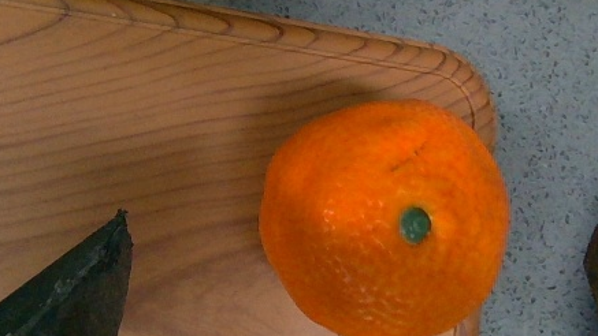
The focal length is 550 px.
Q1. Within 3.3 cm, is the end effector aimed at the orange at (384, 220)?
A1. yep

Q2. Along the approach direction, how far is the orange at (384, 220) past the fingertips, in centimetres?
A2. 2.8 cm

